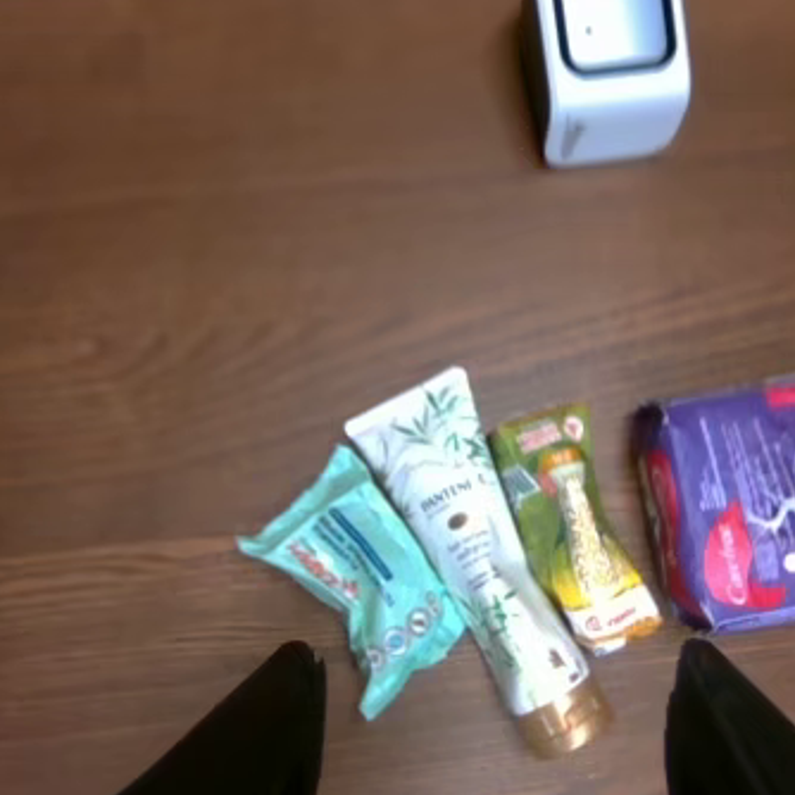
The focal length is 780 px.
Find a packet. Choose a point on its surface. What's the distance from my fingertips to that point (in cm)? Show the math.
Where the fingertips would meet: at (475, 683), depth ≈ 9.5 cm
Packet: at (341, 541), depth ≈ 41.5 cm
Forward = object depth − fingertip depth = 41.5 − 9.5 = 32.0 cm
Right of the fingertips ≈ -7.5 cm
Down from the fingertips ≈ 3.7 cm
Total distance = √(forward² + right² + down²) = √(32.0² + (-7.5)² + 3.7²) = 33.1 cm
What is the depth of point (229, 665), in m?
0.424
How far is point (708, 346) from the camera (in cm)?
49.3
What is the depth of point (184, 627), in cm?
42.6
